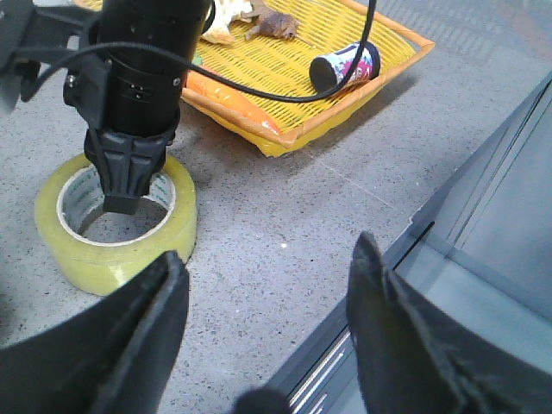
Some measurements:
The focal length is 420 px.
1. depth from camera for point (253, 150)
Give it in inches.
Approx. 17.7 in.
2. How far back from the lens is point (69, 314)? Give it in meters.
Approx. 0.311 m.
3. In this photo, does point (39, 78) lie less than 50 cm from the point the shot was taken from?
Yep.
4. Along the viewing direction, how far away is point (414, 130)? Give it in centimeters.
Approx. 49.3 cm.
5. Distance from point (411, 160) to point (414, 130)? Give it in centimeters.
Approx. 5.6 cm.
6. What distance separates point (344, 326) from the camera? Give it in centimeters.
Approx. 37.7 cm.
